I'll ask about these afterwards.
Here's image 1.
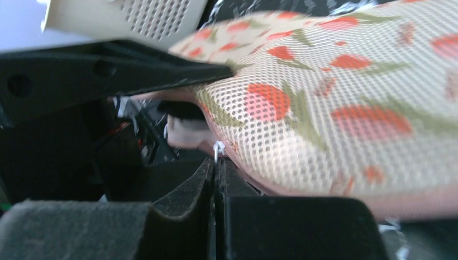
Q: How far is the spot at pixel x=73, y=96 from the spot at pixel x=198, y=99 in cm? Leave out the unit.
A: 7
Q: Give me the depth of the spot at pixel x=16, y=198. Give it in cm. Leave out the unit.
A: 10
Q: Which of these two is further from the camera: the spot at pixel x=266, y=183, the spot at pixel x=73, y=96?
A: spot at pixel x=266, y=183
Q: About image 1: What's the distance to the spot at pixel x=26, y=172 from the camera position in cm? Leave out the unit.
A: 10
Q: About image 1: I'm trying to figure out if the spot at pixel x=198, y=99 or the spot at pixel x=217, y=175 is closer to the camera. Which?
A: spot at pixel x=217, y=175
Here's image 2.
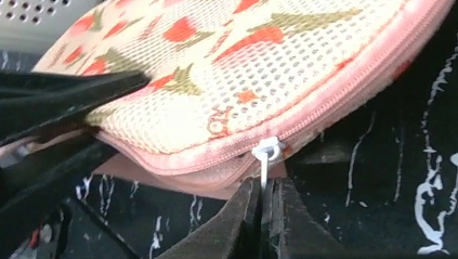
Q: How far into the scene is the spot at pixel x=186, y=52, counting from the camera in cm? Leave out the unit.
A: 20
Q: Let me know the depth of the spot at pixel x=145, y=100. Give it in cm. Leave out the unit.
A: 19
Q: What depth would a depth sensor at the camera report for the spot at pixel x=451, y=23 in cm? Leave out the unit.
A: 21
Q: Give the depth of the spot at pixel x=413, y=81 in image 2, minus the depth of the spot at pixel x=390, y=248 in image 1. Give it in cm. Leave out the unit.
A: 4
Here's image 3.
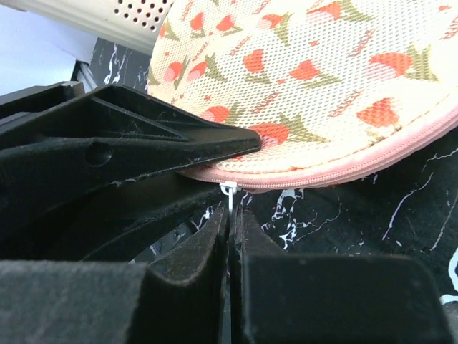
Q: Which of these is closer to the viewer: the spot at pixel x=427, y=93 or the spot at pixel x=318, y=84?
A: spot at pixel x=427, y=93
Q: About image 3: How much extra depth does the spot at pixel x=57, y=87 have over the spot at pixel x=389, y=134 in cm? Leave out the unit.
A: 3
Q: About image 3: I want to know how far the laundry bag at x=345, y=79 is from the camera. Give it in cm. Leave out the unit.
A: 16
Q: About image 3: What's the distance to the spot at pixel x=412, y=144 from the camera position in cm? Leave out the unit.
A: 12
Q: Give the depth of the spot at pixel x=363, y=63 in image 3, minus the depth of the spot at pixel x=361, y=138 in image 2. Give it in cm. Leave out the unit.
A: -8
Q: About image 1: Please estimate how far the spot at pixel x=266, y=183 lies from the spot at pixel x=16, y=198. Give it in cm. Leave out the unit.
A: 11
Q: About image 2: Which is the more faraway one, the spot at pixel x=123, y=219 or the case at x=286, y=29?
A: spot at pixel x=123, y=219
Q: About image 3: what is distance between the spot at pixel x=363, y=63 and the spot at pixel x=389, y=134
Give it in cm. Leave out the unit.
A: 6
